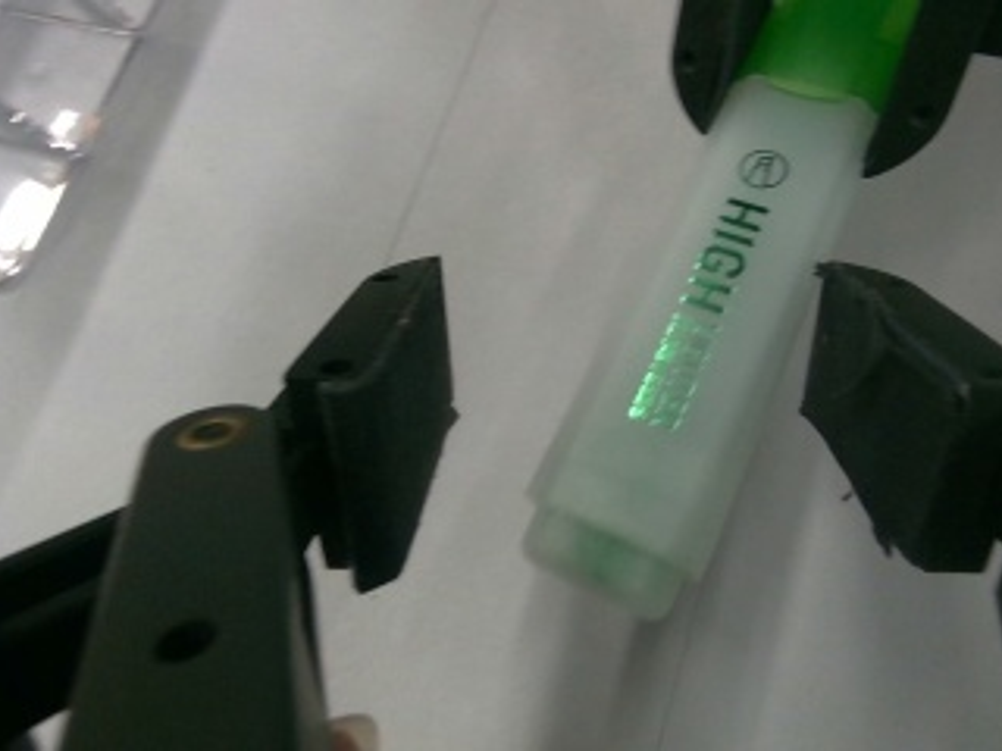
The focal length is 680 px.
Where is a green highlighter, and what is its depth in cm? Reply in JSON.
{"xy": [643, 470], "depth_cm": 8.7}
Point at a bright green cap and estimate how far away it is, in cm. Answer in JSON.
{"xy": [828, 51], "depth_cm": 10.3}
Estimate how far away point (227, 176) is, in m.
0.180
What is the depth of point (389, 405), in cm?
8.1
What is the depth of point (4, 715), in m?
0.062
